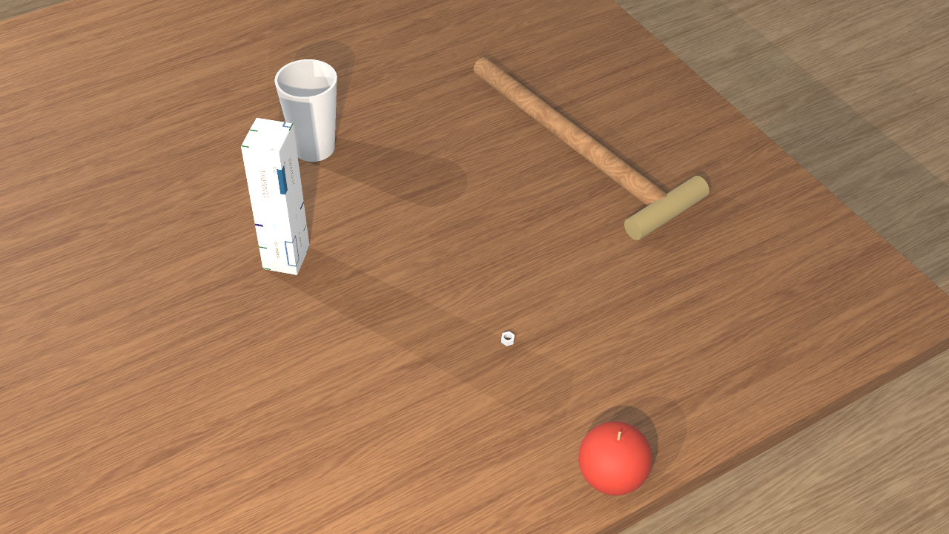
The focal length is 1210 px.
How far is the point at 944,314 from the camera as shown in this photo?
128.8 centimetres

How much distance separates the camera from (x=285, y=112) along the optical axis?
4.553 feet

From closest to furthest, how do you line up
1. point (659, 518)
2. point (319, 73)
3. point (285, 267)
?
1. point (285, 267)
2. point (319, 73)
3. point (659, 518)

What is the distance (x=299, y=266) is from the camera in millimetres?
1320

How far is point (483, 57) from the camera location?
153.4cm

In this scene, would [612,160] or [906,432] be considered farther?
[906,432]

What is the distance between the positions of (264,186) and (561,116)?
409mm

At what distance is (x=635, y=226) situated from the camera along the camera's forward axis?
1343 mm

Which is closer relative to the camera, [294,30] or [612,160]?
[612,160]

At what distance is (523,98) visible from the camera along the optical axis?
4.869 ft

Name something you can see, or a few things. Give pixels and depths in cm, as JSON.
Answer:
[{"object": "hammer", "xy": [600, 156], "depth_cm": 141.5}, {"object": "nut", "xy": [508, 341], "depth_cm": 124.8}]

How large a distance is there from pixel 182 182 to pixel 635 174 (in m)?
0.526

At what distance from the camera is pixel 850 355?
1249mm

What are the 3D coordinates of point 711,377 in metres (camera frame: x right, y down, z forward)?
(0.240, 0.112, 1.228)

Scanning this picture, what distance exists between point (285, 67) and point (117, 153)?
235 millimetres

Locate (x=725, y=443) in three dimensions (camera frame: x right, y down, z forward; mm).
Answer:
(244, 171, 1175)

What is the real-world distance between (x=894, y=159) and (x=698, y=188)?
3.847ft

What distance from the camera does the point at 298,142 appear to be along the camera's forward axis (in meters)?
1.416
